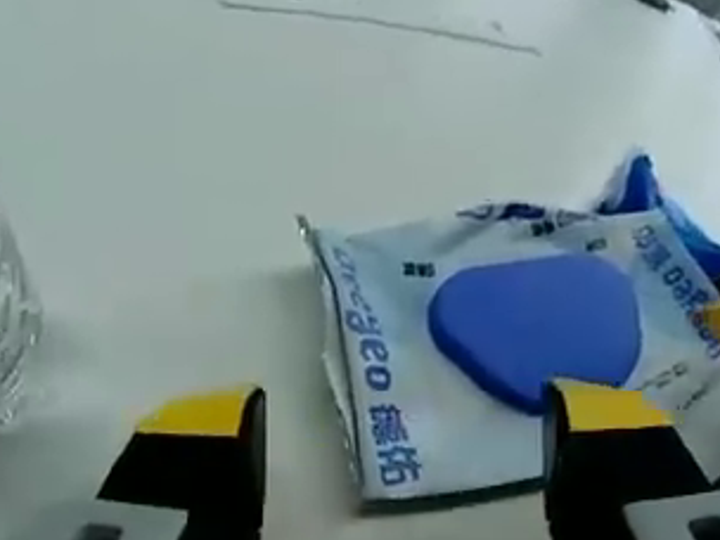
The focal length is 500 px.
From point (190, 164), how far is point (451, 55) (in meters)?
0.24

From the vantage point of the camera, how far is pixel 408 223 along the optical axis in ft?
0.71

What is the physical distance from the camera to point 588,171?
315 mm

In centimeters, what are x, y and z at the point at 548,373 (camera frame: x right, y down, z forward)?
(7.5, 4.4, 19.0)

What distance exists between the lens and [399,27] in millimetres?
366

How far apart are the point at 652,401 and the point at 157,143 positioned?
10.22 inches

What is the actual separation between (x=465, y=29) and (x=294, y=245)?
30.1cm

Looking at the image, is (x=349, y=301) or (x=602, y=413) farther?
(x=349, y=301)

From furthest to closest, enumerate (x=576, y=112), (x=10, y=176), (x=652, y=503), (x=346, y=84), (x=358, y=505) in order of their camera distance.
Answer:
(x=576, y=112)
(x=346, y=84)
(x=10, y=176)
(x=358, y=505)
(x=652, y=503)

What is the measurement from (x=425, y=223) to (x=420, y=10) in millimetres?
275

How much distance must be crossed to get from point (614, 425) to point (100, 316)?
0.17m

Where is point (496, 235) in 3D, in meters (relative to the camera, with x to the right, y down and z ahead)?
(0.065, -0.015, 0.234)

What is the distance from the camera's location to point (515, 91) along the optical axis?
1.166 ft

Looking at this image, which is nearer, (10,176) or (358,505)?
(358,505)

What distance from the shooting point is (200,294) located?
0.18 metres

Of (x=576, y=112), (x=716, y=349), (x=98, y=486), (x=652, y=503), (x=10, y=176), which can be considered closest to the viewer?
(x=652, y=503)

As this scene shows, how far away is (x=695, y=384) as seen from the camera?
198mm

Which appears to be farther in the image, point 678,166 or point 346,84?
point 678,166

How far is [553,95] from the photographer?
0.37m

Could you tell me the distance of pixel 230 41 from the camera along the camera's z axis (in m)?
0.29

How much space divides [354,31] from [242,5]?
8.6 cm

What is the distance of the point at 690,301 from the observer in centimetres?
22.7

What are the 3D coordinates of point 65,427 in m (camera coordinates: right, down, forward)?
(-0.096, 0.056, 0.140)
